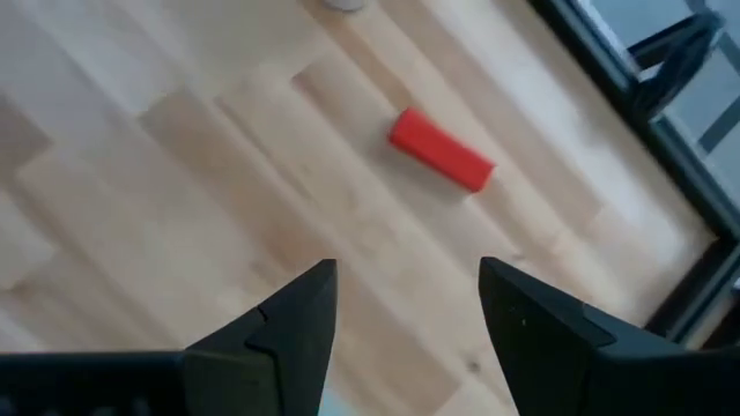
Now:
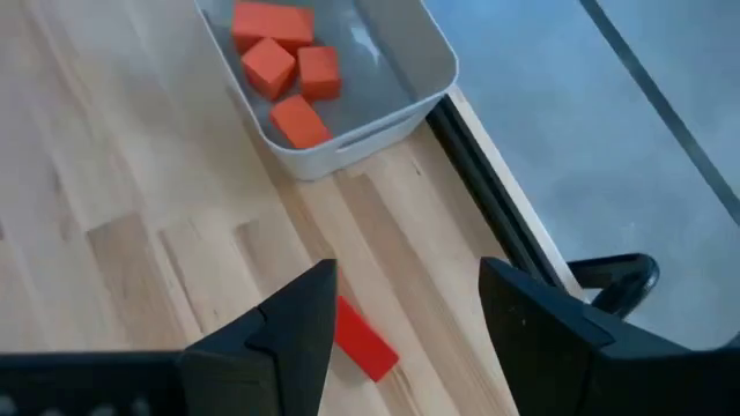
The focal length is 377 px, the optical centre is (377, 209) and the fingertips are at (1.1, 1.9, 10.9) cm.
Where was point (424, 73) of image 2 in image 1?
out of view
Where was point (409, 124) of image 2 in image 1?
out of view
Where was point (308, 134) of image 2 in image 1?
out of view
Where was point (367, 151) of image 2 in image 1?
out of view
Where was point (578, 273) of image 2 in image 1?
[638, 53]
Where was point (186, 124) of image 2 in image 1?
out of view
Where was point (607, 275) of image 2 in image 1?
[667, 46]
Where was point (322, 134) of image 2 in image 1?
out of view
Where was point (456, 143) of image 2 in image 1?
out of view
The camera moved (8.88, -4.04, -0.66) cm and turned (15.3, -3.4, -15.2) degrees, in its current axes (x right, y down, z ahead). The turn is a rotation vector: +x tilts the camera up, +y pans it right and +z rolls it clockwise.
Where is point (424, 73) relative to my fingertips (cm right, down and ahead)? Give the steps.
Match in image 1: out of view, so can't triangulate
Estimated depth ≈ 31.2 cm
Right of the camera = (x - centre x) × depth / focal length = (424 - 377) × 31.2 / 377 = 3.9 cm
Down from the camera = (y - centre y) × depth / focal length = (73 - 209) × 31.2 / 377 = -11.3 cm
From the fingertips = (right, down, depth) - fingertips = (3.9, -11.3, 31.2) - (1.1, 1.9, 10.9) = (2.8, -13.2, 20.3) cm
Between the fingers? no
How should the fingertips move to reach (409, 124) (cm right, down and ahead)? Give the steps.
Match in image 1: out of view, so can't triangulate
Estimated depth ≈ 29.4 cm
Right of the camera = (x - centre x) × depth / focal length = (409 - 377) × 29.4 / 377 = 2.5 cm
Down from the camera = (y - centre y) × depth / focal length = (124 - 209) × 29.4 / 377 = -6.6 cm
From the fingertips = (right, down, depth) - fingertips = (2.5, -6.6, 29.4) - (1.1, 1.9, 10.9) = (1.4, -8.5, 18.5) cm
Between the fingers? no
